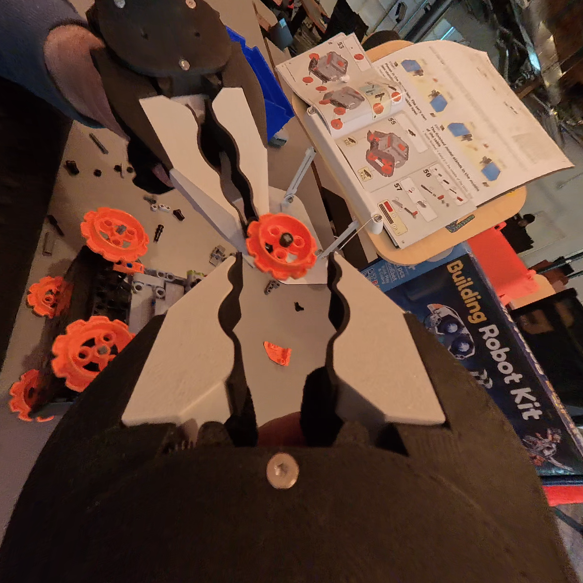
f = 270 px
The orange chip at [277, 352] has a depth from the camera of 378 millimeters.
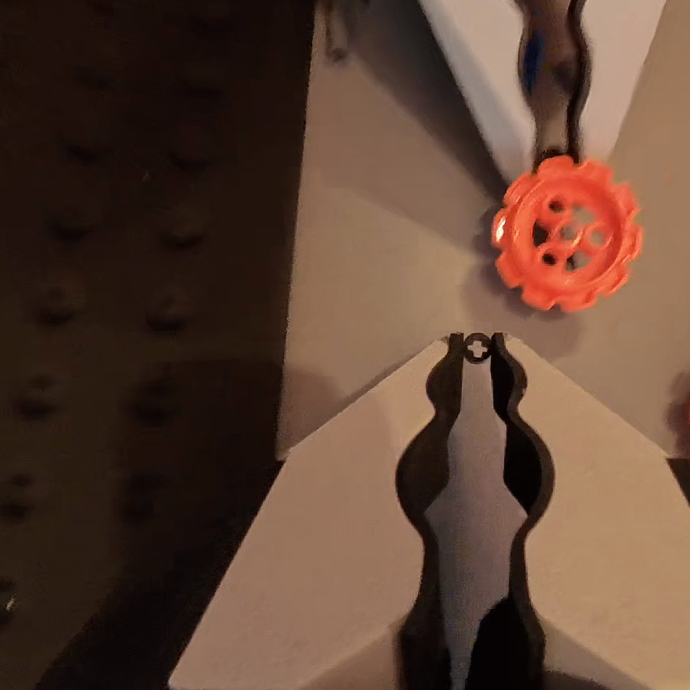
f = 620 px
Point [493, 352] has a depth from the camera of 132 millimeters.
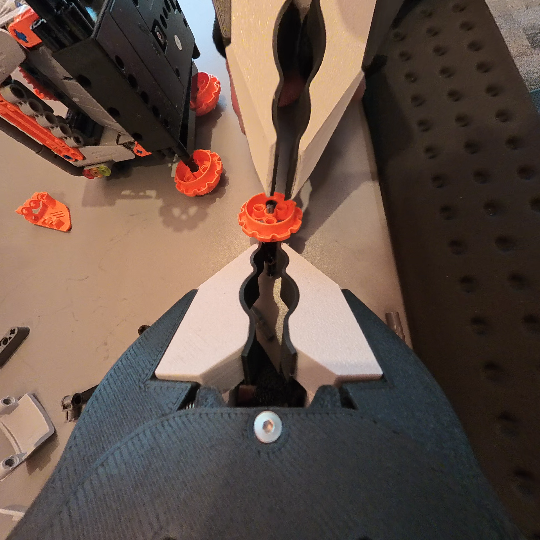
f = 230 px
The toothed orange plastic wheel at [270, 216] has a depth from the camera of 136 millimeters.
